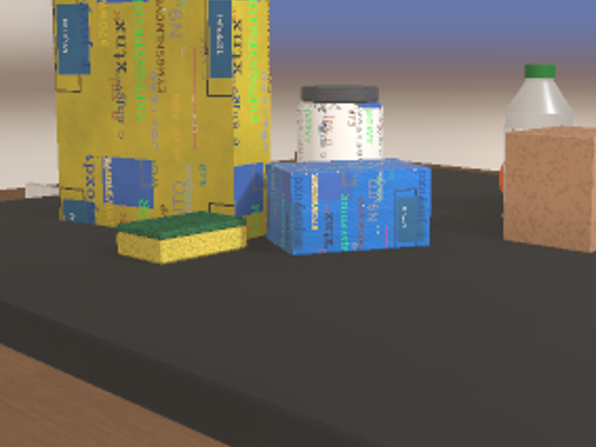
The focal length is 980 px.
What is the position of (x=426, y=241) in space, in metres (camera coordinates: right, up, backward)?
(0.106, -0.015, -0.809)

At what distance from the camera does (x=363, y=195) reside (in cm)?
78.6

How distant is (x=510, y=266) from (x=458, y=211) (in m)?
0.252

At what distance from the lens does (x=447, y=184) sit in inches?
46.44

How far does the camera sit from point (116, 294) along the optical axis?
0.662 m

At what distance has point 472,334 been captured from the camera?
0.560 meters

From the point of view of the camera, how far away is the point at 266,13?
2.738 feet

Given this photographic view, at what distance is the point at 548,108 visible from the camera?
89.7 centimetres

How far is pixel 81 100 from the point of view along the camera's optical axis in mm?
907

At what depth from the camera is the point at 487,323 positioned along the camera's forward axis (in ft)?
1.907

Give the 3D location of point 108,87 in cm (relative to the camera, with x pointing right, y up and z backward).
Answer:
(-16.9, 12.2, -88.5)

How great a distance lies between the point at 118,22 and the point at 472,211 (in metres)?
0.388

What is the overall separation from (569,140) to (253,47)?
272mm

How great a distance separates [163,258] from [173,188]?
12.5 cm
